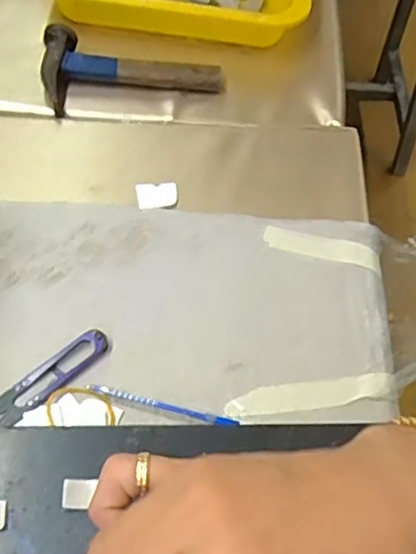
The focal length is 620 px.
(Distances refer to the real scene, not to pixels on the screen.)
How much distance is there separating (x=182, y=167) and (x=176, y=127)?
5.4cm

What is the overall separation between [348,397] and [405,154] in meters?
1.249

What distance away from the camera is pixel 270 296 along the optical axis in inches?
18.03

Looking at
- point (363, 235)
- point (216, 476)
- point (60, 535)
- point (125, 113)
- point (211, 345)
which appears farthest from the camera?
point (125, 113)

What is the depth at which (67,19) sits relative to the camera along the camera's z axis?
60.8 centimetres

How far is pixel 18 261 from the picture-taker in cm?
46.1

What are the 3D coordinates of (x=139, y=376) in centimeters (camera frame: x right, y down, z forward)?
(-4.7, 6.8, 41.7)

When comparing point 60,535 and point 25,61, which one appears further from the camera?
point 25,61

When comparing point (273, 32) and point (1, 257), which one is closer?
point (1, 257)

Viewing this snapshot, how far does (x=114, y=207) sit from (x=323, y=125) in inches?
7.95

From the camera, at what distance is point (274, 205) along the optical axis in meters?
0.497

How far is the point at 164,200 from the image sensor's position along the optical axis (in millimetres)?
496

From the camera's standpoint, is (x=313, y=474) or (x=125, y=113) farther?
(x=125, y=113)

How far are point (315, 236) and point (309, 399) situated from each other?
13.5 cm

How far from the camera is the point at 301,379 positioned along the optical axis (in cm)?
42.4

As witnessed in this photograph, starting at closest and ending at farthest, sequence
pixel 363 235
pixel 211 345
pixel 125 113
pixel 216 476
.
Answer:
pixel 216 476
pixel 211 345
pixel 363 235
pixel 125 113

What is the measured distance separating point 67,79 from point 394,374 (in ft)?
1.232

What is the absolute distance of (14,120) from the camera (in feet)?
1.772

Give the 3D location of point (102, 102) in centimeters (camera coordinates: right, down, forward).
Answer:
(-9.5, -15.5, 56.7)

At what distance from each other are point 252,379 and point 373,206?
108.8cm

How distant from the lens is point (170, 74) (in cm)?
56.2

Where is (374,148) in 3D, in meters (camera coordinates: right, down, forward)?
(0.403, -0.308, 1.536)

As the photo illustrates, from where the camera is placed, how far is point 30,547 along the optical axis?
313mm
